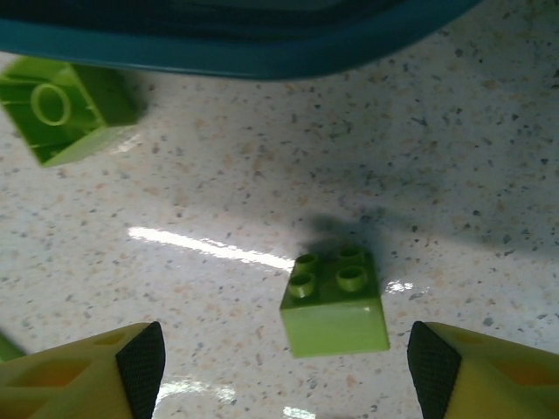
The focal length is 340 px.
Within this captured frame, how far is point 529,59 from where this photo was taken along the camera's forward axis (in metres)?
0.102

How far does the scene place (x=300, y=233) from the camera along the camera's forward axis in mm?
132

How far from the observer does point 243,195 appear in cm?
13.2

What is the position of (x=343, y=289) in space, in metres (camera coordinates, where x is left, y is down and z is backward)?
(-0.020, 0.024, -0.106)

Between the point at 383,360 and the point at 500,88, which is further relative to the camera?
the point at 383,360

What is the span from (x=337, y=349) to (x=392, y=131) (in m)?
0.074

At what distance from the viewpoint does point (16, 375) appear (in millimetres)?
64

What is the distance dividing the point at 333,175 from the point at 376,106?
27 millimetres

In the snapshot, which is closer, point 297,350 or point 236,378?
point 297,350

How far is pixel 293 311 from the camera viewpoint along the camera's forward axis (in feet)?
0.349

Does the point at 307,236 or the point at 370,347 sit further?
the point at 307,236

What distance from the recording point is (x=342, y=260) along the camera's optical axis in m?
0.119

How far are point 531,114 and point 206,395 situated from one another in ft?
0.581

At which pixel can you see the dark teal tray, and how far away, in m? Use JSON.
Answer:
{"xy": [237, 44], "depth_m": 0.055}

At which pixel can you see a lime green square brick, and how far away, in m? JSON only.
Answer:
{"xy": [336, 302], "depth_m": 0.103}

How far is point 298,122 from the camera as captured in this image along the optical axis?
120 mm

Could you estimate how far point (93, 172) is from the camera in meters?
0.140

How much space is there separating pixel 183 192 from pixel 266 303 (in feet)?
0.188

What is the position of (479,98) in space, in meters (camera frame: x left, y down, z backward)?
(-0.063, -0.037, -0.108)
